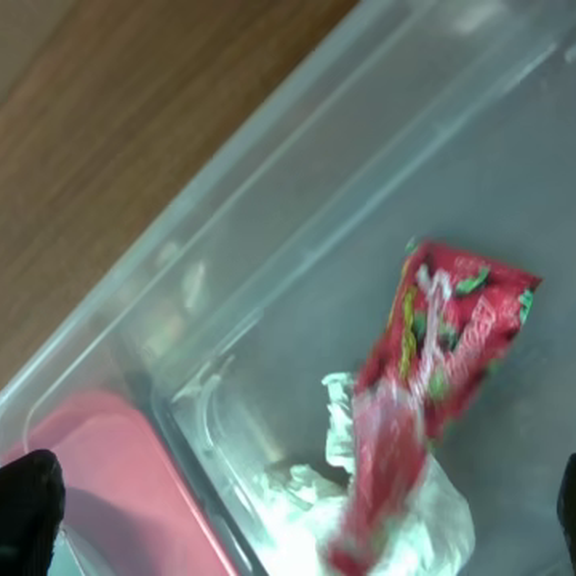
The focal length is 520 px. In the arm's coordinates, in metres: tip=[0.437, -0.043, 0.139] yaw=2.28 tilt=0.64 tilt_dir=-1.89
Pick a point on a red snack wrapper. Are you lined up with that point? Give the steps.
Red snack wrapper: at (453, 346)
Spot straight below the gripper: (406, 413)
Offset right in the image ≈ 0.017 m
Offset up in the image ≈ 0.023 m
Image right, in the arm's axes = (cos(yaw), sin(yaw)) = (cos(2.28), sin(2.28)) = (-0.651, 0.759)
Image up, in the arm's axes = (-sin(yaw), cos(yaw)) = (-0.759, -0.651)
Move = offset right * image right + offset up * image up = 0.017 * (-0.651, 0.759) + 0.023 * (-0.759, -0.651) = (-0.029, -0.002) m
Target = tip + move = (0.437, -0.043) + (-0.029, -0.002) = (0.408, -0.045) m
Length of the move = sqrt((-0.029)^2 + (-0.002)^2) = 0.029 m
Lined up (within 0.02 m)? 0.029 >= 0.02, so no
